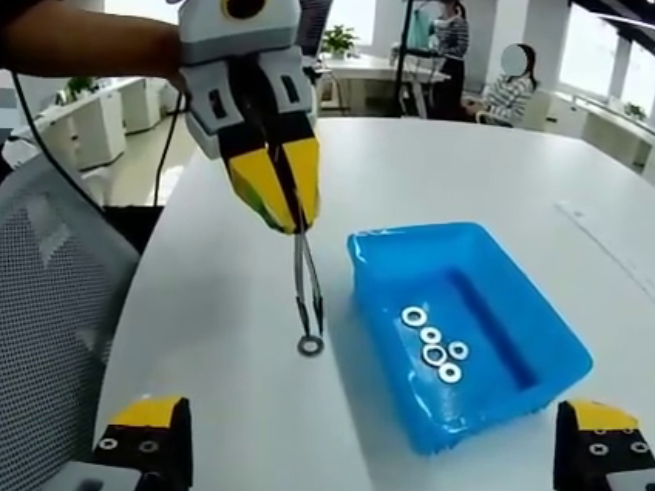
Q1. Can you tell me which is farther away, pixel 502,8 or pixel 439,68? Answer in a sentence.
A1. Out of pixel 502,8 and pixel 439,68, the one further from the camera is pixel 502,8.

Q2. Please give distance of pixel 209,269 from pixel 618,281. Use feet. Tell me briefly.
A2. Straight-line distance, pixel 209,269 to pixel 618,281: 1.5 ft.

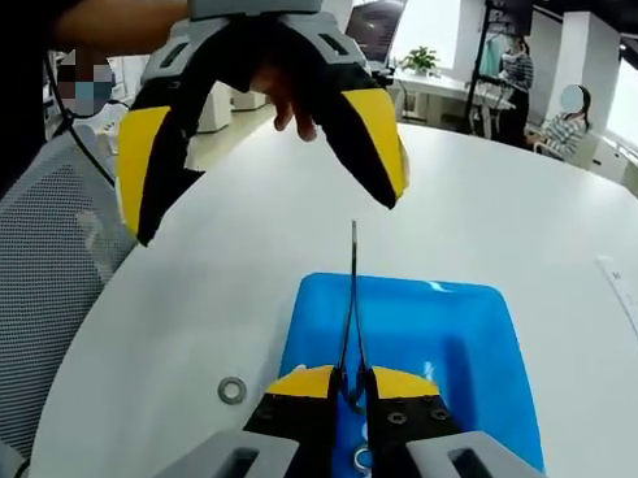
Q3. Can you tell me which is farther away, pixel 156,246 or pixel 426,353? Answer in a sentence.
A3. Out of pixel 156,246 and pixel 426,353, the one further from the camera is pixel 156,246.

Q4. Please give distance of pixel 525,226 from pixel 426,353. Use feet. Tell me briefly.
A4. Straight-line distance, pixel 525,226 to pixel 426,353: 0.8 ft.

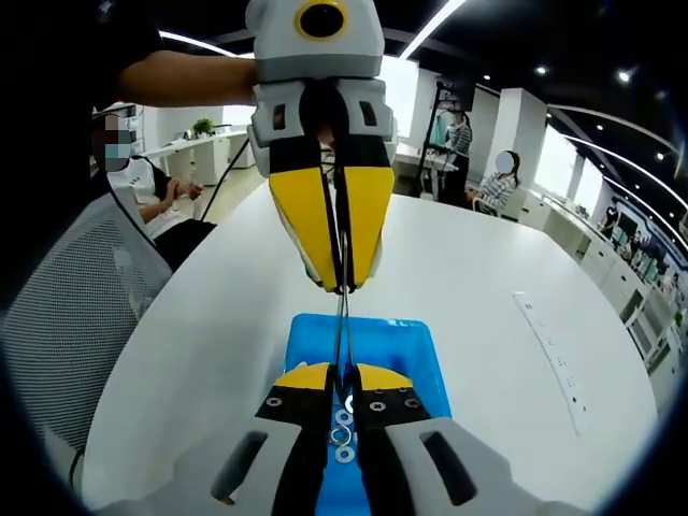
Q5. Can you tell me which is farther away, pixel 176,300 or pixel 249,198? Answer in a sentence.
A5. Out of pixel 176,300 and pixel 249,198, the one further from the camera is pixel 249,198.

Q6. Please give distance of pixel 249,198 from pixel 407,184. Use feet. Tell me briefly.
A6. Straight-line distance, pixel 249,198 to pixel 407,184: 7.9 ft.

